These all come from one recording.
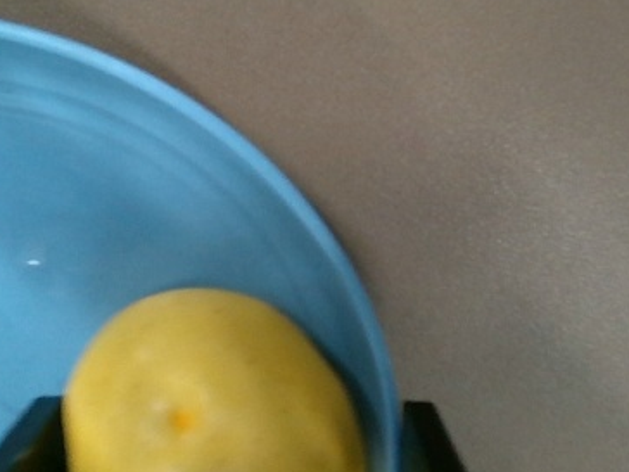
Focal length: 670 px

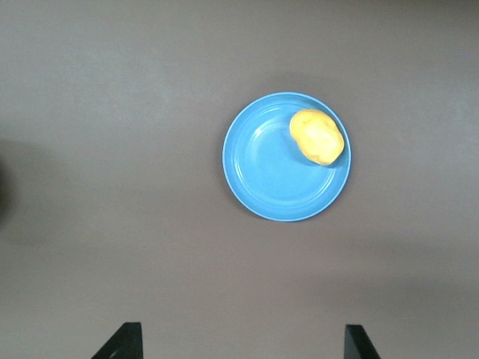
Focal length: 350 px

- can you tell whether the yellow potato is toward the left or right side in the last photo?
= right
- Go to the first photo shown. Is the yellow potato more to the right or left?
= left
